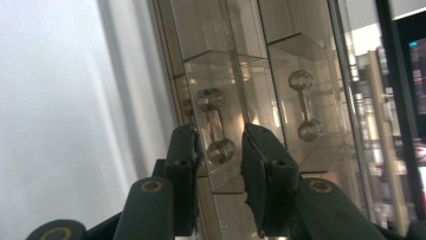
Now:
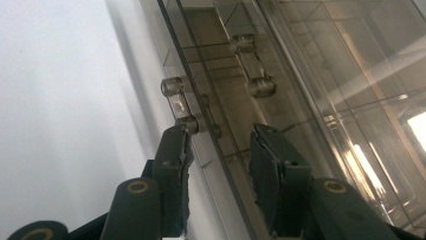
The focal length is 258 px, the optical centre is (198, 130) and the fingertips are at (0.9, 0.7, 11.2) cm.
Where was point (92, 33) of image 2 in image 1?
out of view
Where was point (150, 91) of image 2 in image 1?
[135, 92]
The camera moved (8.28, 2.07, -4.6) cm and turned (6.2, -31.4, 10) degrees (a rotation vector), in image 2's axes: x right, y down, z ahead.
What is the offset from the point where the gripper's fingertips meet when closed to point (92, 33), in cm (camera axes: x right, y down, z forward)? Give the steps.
Same point in image 1: out of view, so can't triangulate
Depth ≈ 20.4 cm
Right of the camera = (x - centre x) * depth / focal length = (92 - 198) * 20.4 / 258 = -8.4 cm
Down from the camera = (y - centre y) * depth / focal length = (33 - 130) * 20.4 / 258 = -7.7 cm
Offset = (right, down, depth) - fingertips = (-8.4, -7.7, 20.4) - (0.9, 0.7, 11.2) = (-9.3, -8.4, 9.2) cm
Would the fingertips close on that exact spot? no
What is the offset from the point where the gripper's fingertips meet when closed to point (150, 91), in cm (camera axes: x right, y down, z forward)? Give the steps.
Same point in image 1: (135, 92)
Lens distortion: small
With the camera's turn undone = (135, 92) rotated by (-6.2, 31.4, -10) degrees = (276, 119)
Disparity in x = 276 - 150 = 126 px
Pixels from centre = 276 - 198 = 78 px
Depth = (focal length * move right - pixels from centre * move ahead) / disparity = (258 * 8.28 - 78 * (-4.6)) / 126 = (2136.24 - (-358.8)) / 126 = 2495.04 / 126 = 19.8 cm
Right of the camera = (x - centre x) * depth / focal length = (150 - 198) * 19.8 / 258 = -3.7 cm
Down from the camera = (y - centre y) * depth / focal length = (91 - 130) * 19.8 / 258 = -3.0 cm
Offset = (right, down, depth) - fingertips = (-3.7, -3.0, 19.8) - (0.9, 0.7, 11.2) = (-4.6, -3.7, 8.6) cm
Would the fingertips close on that exact spot? no
